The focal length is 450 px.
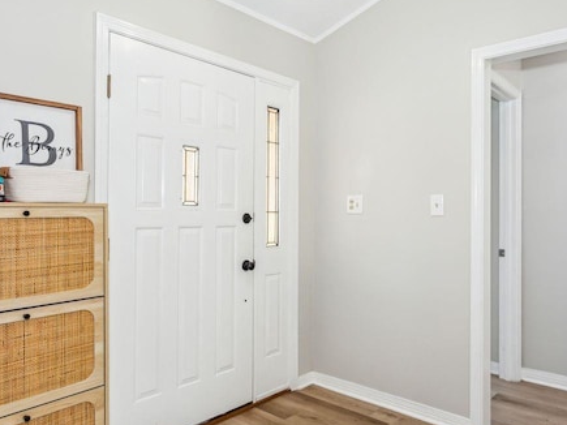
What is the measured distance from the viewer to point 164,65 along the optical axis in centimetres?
240

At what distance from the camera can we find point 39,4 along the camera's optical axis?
199cm

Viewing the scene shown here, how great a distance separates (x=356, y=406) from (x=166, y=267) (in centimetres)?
148

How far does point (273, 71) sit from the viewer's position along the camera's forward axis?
294 centimetres

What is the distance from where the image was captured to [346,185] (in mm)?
3054

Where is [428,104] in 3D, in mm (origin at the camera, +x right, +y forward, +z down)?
(857, 2612, -634)

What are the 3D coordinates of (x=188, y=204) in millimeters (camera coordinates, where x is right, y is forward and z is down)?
(-510, 2498, -45)

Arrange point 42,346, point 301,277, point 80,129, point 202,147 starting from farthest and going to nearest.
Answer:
point 301,277 → point 202,147 → point 80,129 → point 42,346

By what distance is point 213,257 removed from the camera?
2.60 metres

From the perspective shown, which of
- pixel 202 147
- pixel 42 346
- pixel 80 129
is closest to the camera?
pixel 42 346

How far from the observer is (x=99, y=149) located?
7.06ft

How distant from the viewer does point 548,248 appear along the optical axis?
3.11m

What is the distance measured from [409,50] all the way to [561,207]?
61.7 inches

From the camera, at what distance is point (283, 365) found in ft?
9.96

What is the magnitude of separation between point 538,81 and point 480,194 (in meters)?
1.40

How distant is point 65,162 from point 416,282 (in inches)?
76.9

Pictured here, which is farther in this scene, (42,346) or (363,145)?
(363,145)

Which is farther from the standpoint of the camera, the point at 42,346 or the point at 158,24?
the point at 158,24

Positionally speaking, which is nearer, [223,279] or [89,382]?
[89,382]

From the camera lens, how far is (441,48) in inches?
101

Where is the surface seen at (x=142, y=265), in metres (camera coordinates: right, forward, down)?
(-0.69, 2.30, 0.26)

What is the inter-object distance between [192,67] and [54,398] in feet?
5.61

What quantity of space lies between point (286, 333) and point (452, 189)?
1444 millimetres
